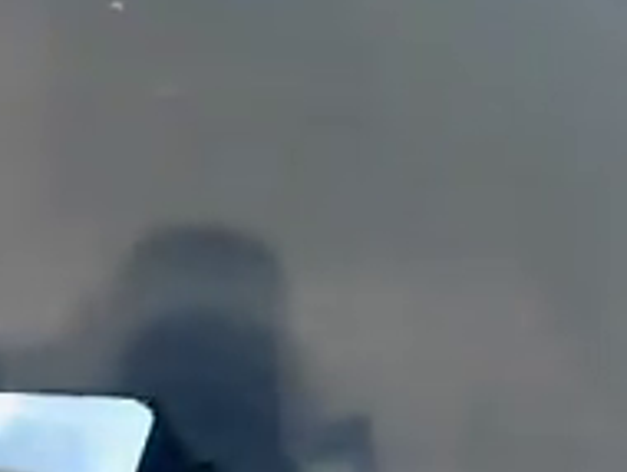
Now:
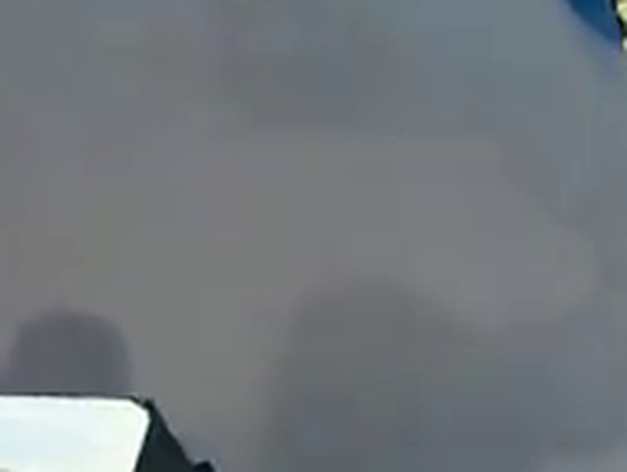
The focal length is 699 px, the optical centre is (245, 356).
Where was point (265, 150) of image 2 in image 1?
[114, 288]
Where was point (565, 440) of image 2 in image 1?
out of view
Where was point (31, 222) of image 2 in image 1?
out of view
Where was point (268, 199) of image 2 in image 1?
[107, 379]
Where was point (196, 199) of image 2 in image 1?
out of view
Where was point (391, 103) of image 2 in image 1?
[365, 198]
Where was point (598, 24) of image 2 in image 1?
out of view
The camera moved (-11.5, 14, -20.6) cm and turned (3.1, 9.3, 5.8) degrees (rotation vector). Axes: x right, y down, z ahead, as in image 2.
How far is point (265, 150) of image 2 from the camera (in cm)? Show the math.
In image 1: (114, 288)
Lens distortion: too large to triangulate
Depth ≈ 47.7 cm
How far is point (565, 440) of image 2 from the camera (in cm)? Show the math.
In image 1: out of view, so can't triangulate
Depth ≈ 50.9 cm
